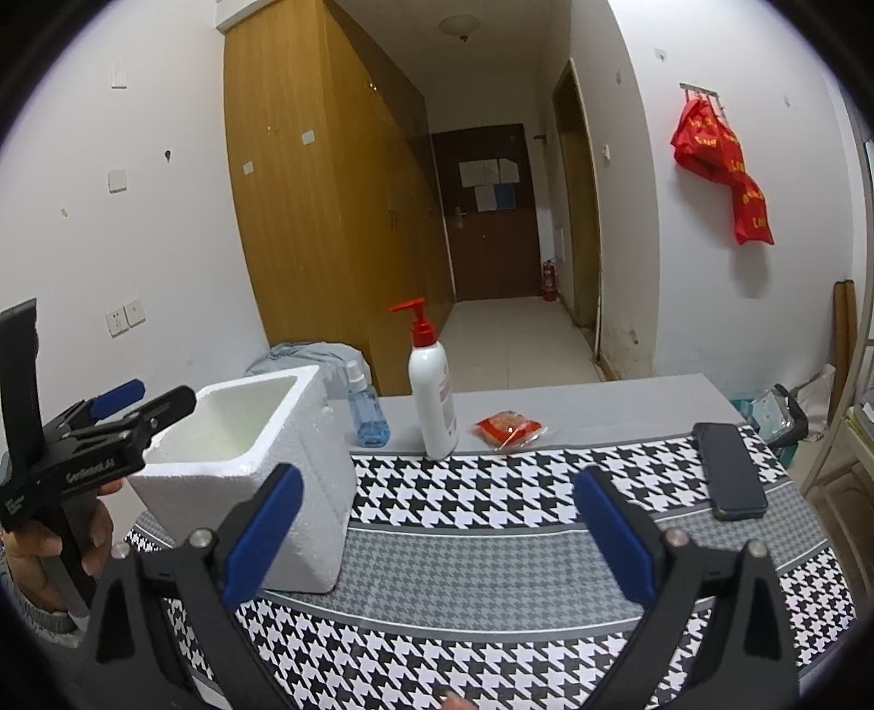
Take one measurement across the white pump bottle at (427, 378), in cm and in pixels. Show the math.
Physical span ≈ 4.8 cm
Endpoints: (410, 383), (449, 373)
Apparent span = √((449 - 410)² + (383 - 373)²) = 40 px
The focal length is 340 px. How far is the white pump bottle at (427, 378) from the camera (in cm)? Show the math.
Distance from the camera = focal length × physical span / apparent span = 340 × 4.8 / 40 = 40.8 cm
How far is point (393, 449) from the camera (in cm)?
45.2
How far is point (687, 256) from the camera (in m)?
0.972
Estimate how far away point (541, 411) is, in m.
0.472
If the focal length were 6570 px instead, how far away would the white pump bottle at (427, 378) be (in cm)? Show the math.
Distance from the camera = focal length × physical span / apparent span = 6570 × 4.8 / 40 = 788.4 cm
